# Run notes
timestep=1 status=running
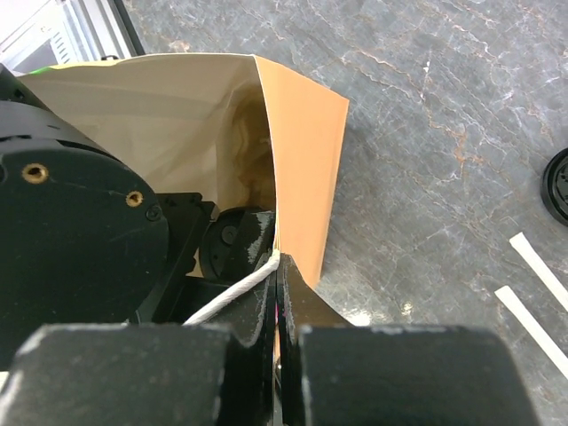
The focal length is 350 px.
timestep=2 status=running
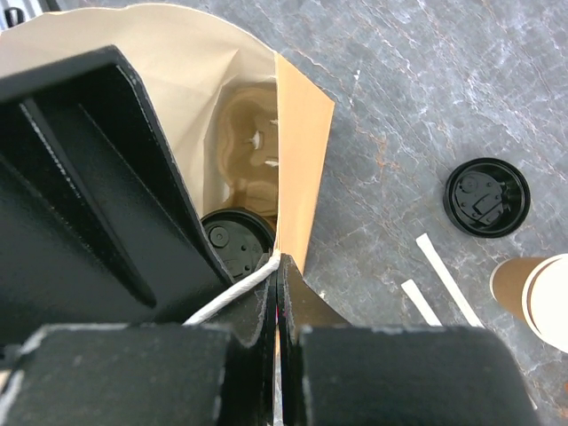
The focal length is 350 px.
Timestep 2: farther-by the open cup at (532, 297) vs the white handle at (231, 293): 8.2 inches
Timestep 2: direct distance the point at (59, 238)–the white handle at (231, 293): 1.8 inches
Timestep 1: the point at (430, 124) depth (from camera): 15.6 inches
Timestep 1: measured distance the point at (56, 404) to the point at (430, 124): 16.9 inches
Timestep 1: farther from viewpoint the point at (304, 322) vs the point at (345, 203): the point at (345, 203)
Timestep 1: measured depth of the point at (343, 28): 17.0 inches
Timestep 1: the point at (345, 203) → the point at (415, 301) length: 5.4 inches
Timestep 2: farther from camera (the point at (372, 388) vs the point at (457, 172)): the point at (457, 172)
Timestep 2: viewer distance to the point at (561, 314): 11.9 inches
